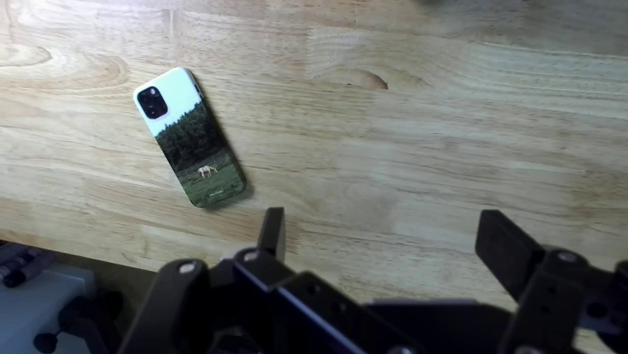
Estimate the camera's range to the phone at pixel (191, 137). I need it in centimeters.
About 39.5 cm.
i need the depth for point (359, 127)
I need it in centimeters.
About 36.6 cm.
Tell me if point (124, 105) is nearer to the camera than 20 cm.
No.
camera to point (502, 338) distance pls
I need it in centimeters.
About 8.0 cm.
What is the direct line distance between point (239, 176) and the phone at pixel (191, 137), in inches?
About 2.6 in.
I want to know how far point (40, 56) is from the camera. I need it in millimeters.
About 405 mm.
